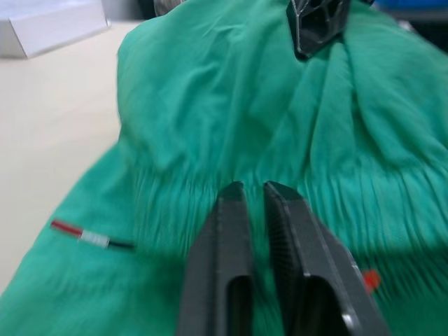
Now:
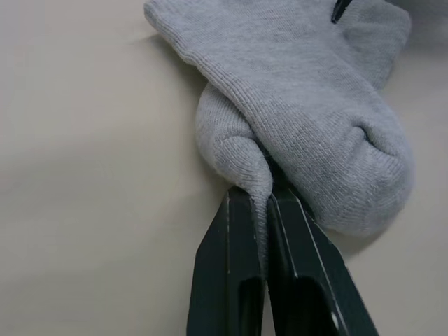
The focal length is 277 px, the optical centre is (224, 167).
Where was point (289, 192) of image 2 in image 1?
on the gripper
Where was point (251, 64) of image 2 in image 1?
hidden
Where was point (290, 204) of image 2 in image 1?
on the gripper
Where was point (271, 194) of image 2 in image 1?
on the gripper
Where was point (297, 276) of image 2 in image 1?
on the gripper
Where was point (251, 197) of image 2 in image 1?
on the gripper
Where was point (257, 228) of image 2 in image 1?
on the gripper
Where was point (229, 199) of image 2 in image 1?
on the gripper
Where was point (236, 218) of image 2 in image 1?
on the gripper
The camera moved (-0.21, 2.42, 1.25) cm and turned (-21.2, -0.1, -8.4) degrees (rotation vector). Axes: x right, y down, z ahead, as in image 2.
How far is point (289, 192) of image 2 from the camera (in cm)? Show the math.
Same point in image 1: it moves with the camera, so can't triangulate
Depth ≈ 7.5 cm
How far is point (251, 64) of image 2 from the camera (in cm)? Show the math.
Same point in image 1: hidden, so can't triangulate
Depth ≈ 11.4 cm
